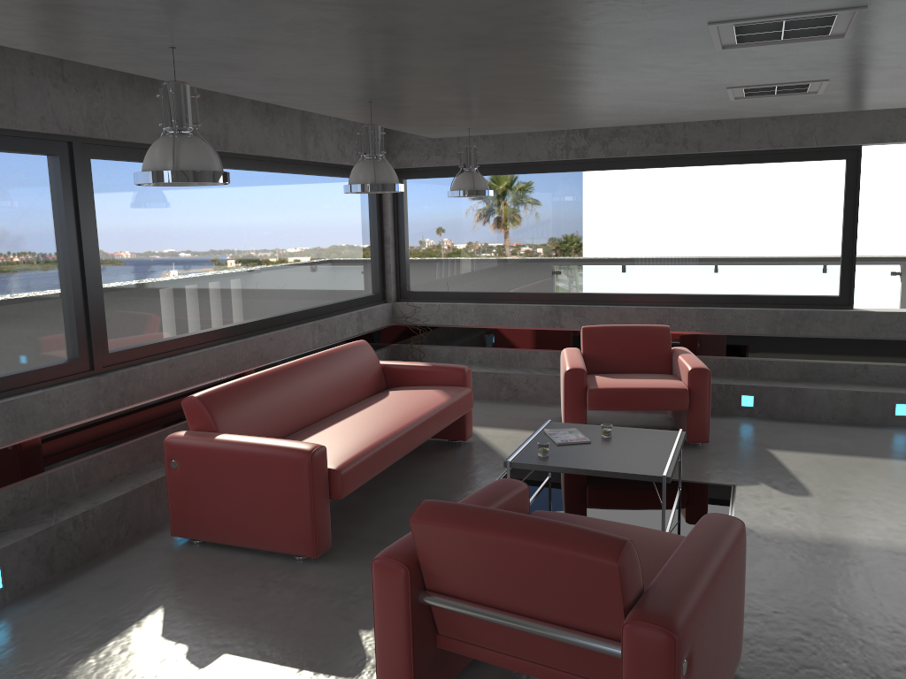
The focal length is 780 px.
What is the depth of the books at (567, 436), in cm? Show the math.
Endpoints: (544, 430), (590, 441)
Actual size ≈ 32.4 cm
Apparent size = √((590 - 544)² + (441 - 430)²) = 47 px
Distance from the camera = focal length × actual size / apparent size = 780 × 32.4 / 47 = 537.7 cm
